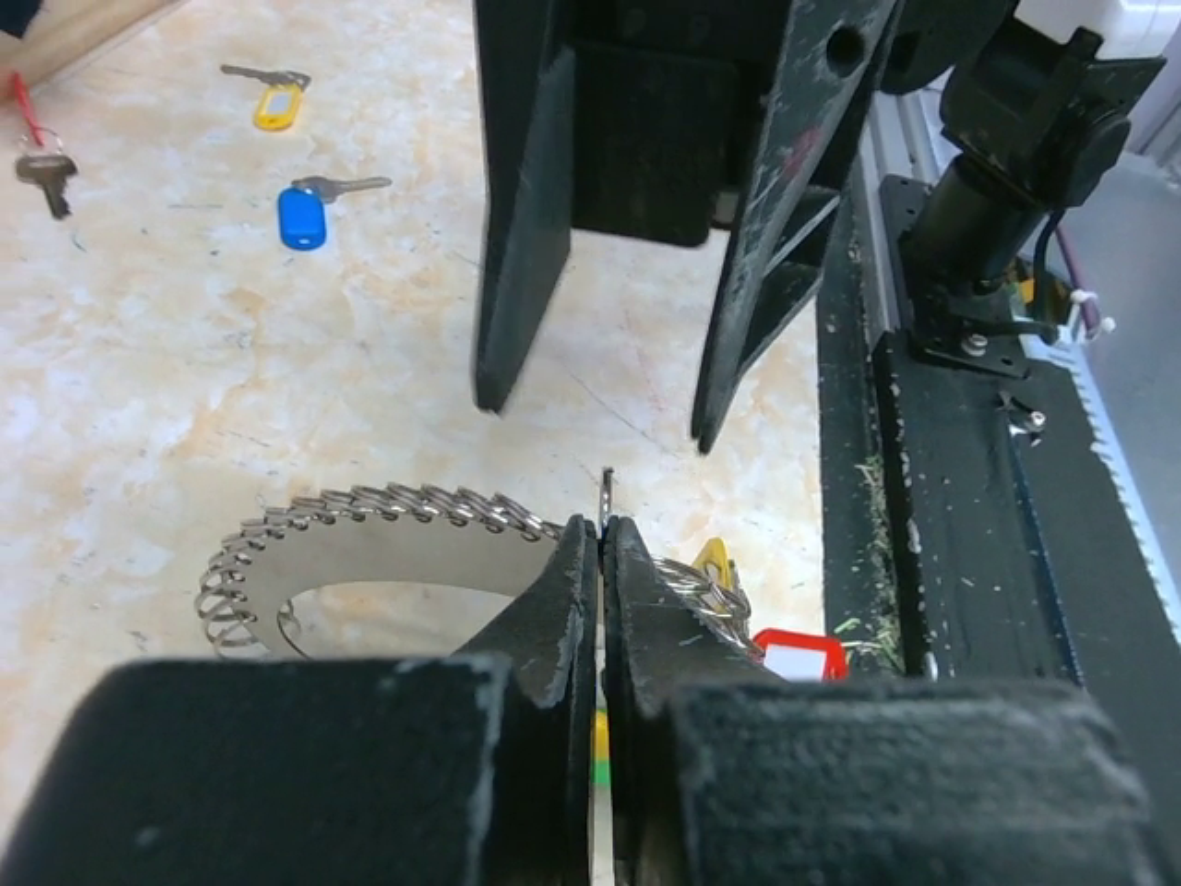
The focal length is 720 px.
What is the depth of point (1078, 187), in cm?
36.6
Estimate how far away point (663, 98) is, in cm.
17.1
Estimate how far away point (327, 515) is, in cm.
18.2
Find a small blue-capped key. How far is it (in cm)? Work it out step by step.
Position in the image: (301, 211)
Edges: (279, 219), (325, 219)
Apparent size = 325 - 279 = 46 px
Actual size ≈ 2.2 cm
Depth = focal length × actual size / apparent size = 720 × 2.2 / 46 = 34.4 cm
